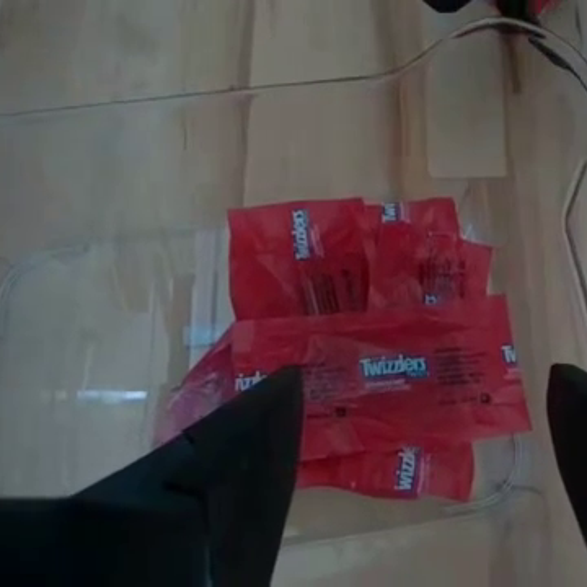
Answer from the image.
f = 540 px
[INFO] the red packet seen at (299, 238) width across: 6 centimetres
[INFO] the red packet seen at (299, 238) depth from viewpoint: 23 centimetres
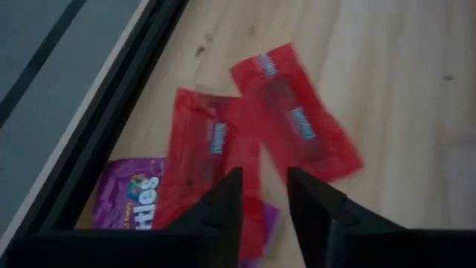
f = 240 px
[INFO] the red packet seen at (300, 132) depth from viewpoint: 17 centimetres
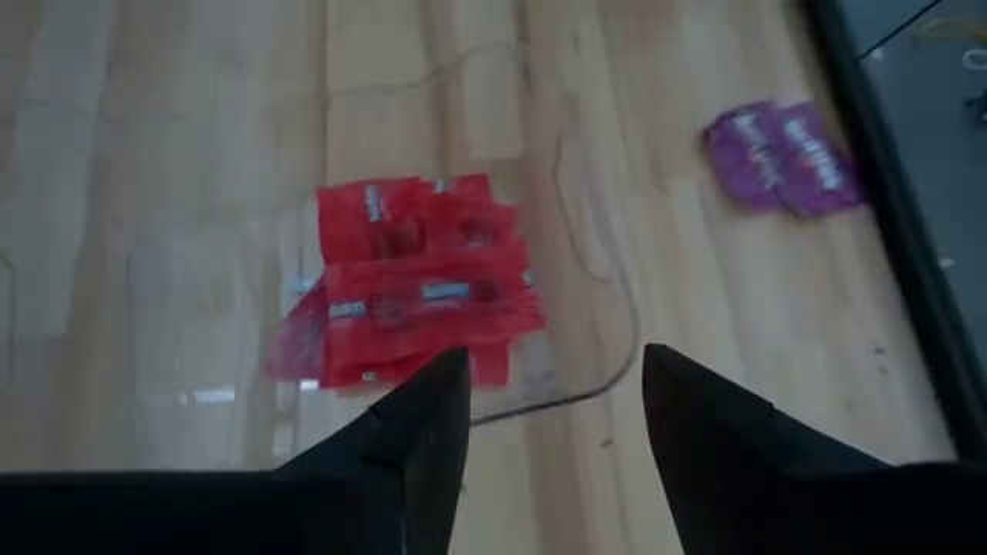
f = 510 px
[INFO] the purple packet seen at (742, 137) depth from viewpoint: 36 centimetres
